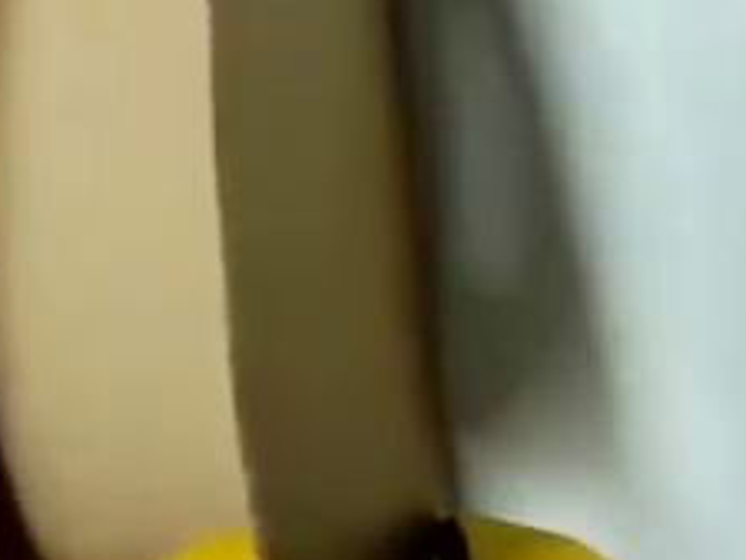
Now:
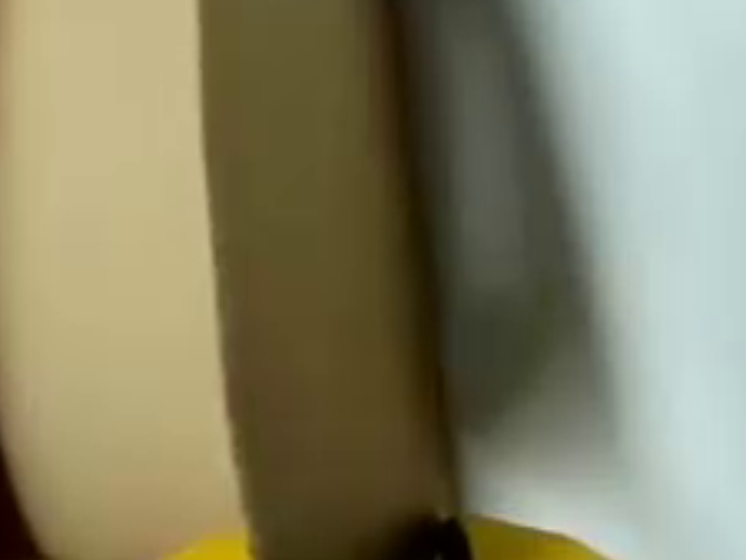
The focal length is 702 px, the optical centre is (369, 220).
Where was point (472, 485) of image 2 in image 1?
[470, 485]
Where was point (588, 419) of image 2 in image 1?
[586, 420]
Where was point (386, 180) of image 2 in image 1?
[390, 184]
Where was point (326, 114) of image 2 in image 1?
[334, 118]
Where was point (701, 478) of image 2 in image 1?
[697, 480]
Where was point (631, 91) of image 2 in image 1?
[632, 98]
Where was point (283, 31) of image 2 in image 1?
[293, 37]
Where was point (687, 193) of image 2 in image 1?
[686, 199]
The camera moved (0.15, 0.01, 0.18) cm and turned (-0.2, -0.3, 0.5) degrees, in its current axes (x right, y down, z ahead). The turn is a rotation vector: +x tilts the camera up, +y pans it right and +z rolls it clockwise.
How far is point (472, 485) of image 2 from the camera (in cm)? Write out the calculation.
In image 1: (470, 485)
Lens distortion: too large to triangulate
Depth ~ 13.7 cm
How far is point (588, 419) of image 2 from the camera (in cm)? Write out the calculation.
In image 1: (586, 420)
Lens distortion: too large to triangulate
Depth ~ 13.0 cm
